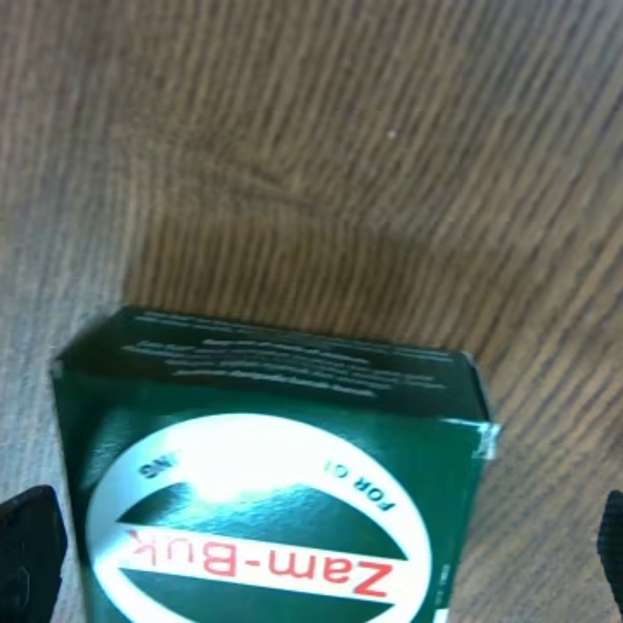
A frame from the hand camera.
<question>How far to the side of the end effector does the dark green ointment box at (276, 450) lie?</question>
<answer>Left 1.0 cm</answer>
